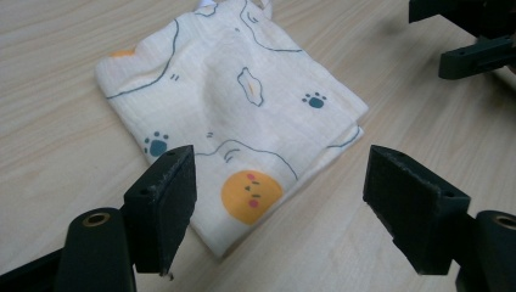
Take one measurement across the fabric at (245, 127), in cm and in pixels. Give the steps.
True size ≈ 14.3 cm
Opposite edges: (163, 29), (297, 188)
Size in pixels = sqrt((297 - 163)^2 + (188 - 29)^2) = 208 px
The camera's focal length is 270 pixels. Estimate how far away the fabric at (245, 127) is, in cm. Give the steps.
Distance = focal length * true size / size in pixels = 270 * 14.3 / 208 = 18.6 cm
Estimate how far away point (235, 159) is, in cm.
16.2
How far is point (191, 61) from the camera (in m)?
0.184
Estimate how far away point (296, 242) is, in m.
0.158
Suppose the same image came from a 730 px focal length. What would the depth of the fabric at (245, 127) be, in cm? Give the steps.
Distance = focal length * true size / size in pixels = 730 * 14.3 / 208 = 50.2 cm
